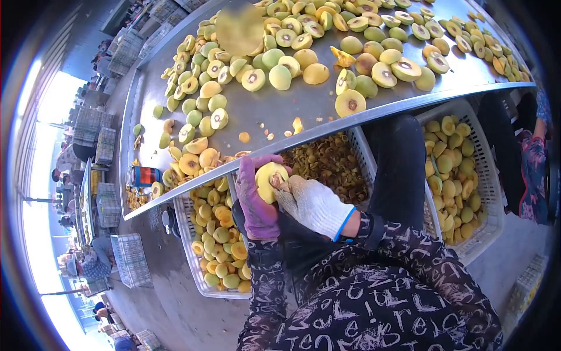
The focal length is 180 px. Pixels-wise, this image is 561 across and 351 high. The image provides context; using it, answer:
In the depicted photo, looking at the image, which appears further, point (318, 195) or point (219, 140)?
point (219, 140)

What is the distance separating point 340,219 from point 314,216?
3.8cm

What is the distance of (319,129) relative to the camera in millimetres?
327

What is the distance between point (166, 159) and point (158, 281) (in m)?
1.213

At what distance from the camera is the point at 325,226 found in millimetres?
250

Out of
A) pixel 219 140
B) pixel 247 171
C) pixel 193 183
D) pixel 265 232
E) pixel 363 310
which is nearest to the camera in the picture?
pixel 363 310

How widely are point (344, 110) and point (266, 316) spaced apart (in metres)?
0.423

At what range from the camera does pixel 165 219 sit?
687 millimetres

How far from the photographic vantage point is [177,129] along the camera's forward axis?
0.538 m

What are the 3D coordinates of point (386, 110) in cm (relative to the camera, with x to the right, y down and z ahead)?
(19.2, -13.5, 28.6)

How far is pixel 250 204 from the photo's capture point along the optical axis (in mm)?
268

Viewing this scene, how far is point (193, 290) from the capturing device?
944 mm

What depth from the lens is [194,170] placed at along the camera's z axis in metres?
0.468

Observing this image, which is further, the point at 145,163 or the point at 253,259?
the point at 145,163

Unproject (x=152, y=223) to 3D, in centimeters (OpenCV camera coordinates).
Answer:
(-104.6, 32.6, 108.2)

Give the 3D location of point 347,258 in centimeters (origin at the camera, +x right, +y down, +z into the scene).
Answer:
(12.2, 15.3, 31.8)

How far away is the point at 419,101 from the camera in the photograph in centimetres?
25.9

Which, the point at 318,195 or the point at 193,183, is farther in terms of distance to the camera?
the point at 193,183

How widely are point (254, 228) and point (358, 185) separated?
0.504 meters

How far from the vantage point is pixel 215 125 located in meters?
0.440

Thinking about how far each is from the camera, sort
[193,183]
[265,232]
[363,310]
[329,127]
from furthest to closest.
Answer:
[193,183] → [329,127] → [265,232] → [363,310]

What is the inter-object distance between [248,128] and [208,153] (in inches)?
4.87

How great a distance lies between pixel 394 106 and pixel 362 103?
68mm
